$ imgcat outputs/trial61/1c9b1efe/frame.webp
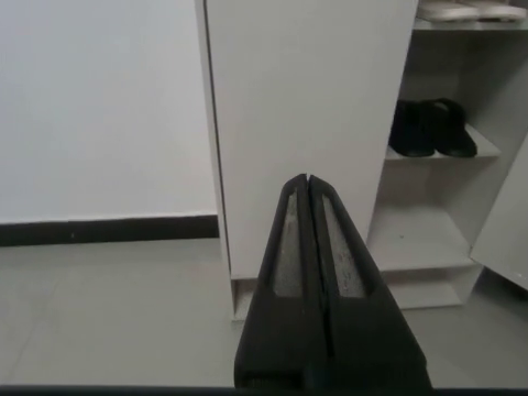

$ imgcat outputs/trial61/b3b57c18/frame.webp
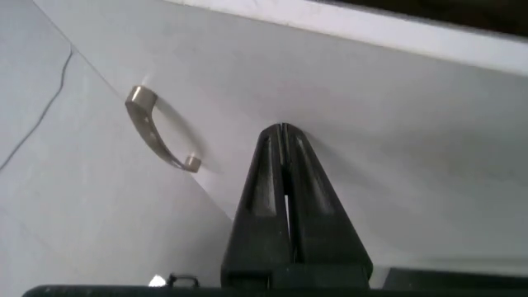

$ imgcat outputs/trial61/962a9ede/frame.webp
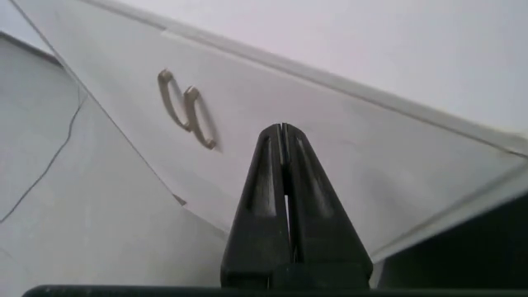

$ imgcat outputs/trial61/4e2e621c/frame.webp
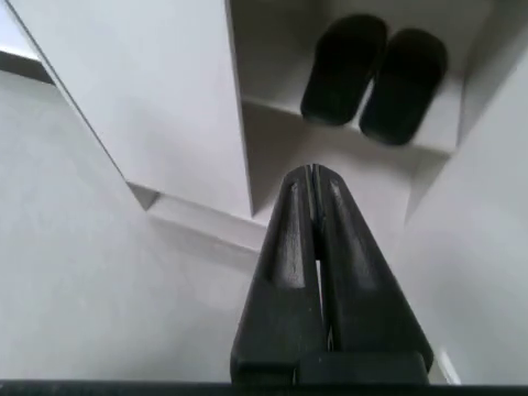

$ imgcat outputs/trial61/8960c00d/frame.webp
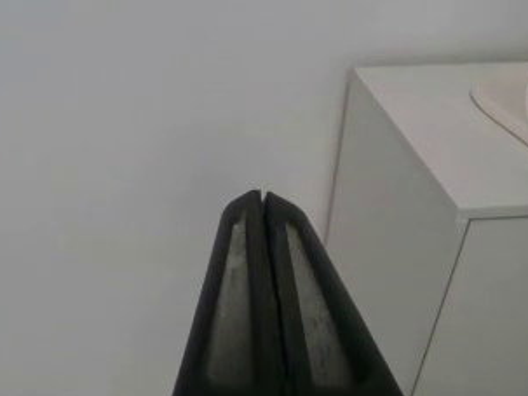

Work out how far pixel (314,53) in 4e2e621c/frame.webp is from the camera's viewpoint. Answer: 46.3 centimetres.
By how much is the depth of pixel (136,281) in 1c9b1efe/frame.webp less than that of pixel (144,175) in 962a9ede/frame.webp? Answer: 27.0 centimetres.
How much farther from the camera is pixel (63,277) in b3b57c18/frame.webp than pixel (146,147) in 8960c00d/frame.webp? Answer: 22.6 centimetres.
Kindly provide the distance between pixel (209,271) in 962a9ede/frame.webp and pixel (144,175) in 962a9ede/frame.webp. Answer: 42.9 centimetres.
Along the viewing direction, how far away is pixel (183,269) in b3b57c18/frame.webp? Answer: 78.6 centimetres.
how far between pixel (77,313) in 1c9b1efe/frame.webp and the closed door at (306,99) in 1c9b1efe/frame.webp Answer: 59.0 centimetres.
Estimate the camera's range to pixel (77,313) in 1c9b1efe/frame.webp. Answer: 69.4 centimetres.
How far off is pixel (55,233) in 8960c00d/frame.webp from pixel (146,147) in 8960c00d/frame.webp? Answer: 14.4 centimetres.
